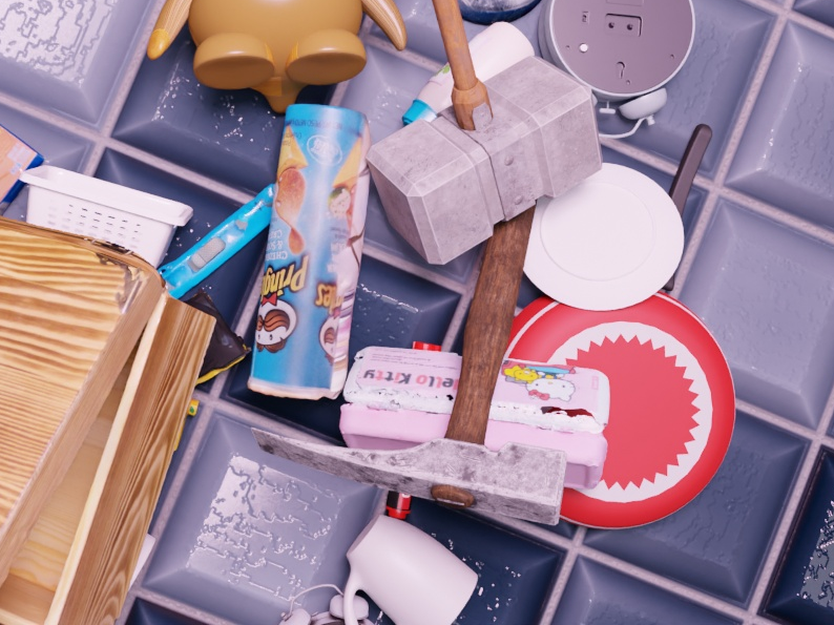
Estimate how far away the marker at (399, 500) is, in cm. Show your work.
Opposite edges: (427, 342), (394, 518)
Physical size across the view ~ 14.9 cm
Apparent size = sqrt((427 - 394)**2 + (518 - 342)**2) = 179 px
Focal length ~ 960 px
Depth = focal length * physical size / apparent size = 960 * 14.9 / 179 = 79.9 cm
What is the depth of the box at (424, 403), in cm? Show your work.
Opposite edges: (340, 408), (607, 442)
Physical size across the view ~ 20.9 cm
Apparent size = sqrt((607 - 340)**2 + (442 - 408)**2) = 269 px
Depth = focal length * physical size / apparent size = 960 * 20.9 / 269 = 74.6 cm
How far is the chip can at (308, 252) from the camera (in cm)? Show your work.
Opposite edges: (330, 105), (293, 398)
Physical size across the view ~ 23.7 cm
Apparent size = sqrt((330 - 293)**2 + (398 - 105)**2) = 295 px
Depth = focal length * physical size / apparent size = 960 * 23.7 / 295 = 77.1 cm
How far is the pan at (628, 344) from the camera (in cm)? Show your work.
Opposite edges: (707, 126), (572, 522)
Physical size across the view ~ 34.9 cm
Apparent size = sqrt((707 - 572)**2 + (522 - 126)**2) = 418 px
Depth = focal length * physical size / apparent size = 960 * 34.9 / 418 = 80.2 cm
